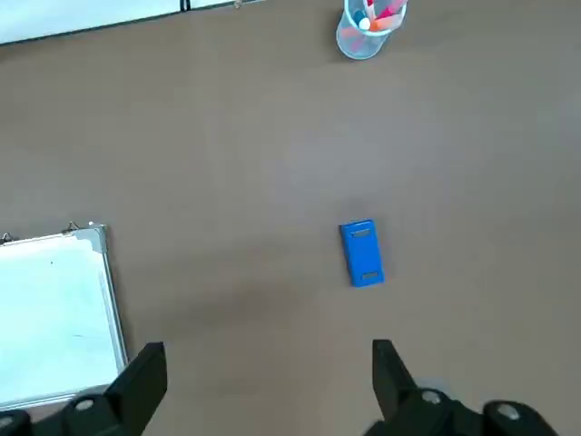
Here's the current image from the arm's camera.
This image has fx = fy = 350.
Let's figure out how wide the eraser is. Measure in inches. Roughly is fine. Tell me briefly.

Just about 2in.

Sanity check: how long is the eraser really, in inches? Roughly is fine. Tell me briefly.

I'd say 4in.

